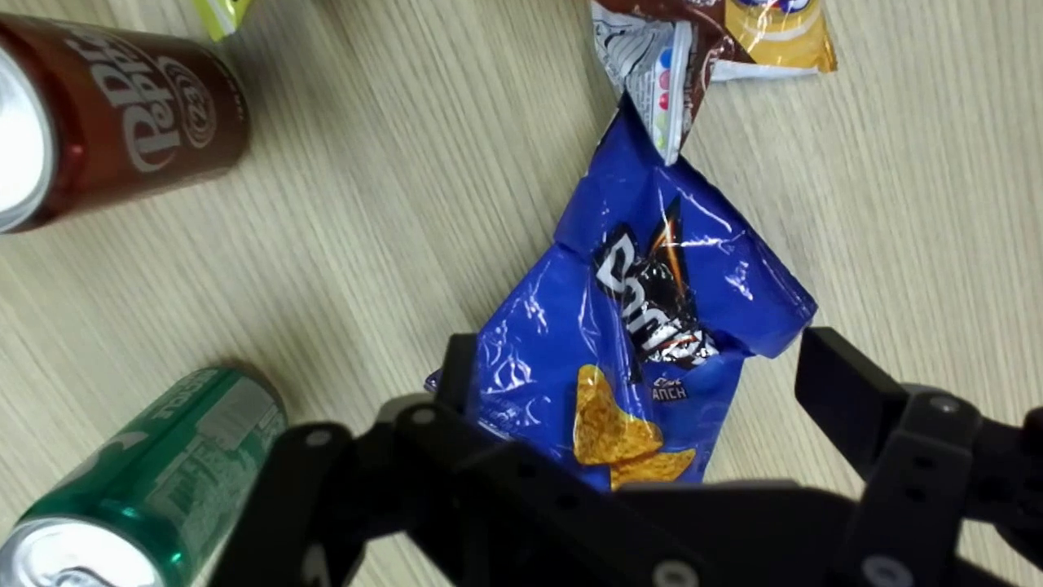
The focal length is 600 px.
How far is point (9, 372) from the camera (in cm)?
28.0
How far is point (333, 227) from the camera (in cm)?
25.7
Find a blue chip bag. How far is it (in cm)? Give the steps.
Location: (661, 296)
Opposite edges: (543, 255), (738, 375)
Size in pixels = √((738 - 543)² + (375 - 255)²) = 229 px
Real size ≈ 8.7 cm
Depth = focal length · real size / size in pixels = 600 · 8.7 / 229 = 22.8 cm
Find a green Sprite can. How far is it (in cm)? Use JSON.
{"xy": [125, 528], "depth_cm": 18.1}
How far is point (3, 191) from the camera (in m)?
0.149
